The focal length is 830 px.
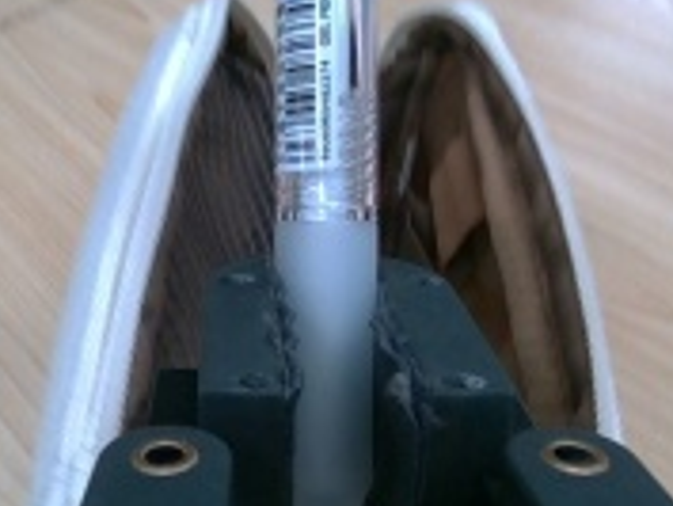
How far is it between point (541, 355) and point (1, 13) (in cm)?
36.5

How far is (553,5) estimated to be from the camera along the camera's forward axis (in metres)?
0.41

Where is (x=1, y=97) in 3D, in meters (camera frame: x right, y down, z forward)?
(-0.150, -0.070, 0.359)

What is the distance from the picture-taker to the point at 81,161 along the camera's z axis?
0.33m

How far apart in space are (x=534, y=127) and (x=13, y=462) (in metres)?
0.17

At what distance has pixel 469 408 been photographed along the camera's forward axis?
0.07m

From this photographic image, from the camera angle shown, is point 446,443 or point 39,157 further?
point 39,157

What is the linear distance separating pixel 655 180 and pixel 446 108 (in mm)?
150

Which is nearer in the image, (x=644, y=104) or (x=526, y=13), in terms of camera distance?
(x=644, y=104)

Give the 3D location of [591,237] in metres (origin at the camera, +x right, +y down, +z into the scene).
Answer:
(0.087, -0.005, 0.296)

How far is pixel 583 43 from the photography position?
0.38 m

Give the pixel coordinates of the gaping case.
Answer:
[161,260]

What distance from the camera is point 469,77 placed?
0.19 meters

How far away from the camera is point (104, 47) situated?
0.39 metres

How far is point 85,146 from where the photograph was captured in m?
0.33

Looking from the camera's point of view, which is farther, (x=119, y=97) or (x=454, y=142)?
(x=119, y=97)

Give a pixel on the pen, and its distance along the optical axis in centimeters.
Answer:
(325, 108), 9.0 centimeters

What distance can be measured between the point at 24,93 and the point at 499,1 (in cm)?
22.7

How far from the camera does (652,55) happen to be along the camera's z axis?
1.230 ft
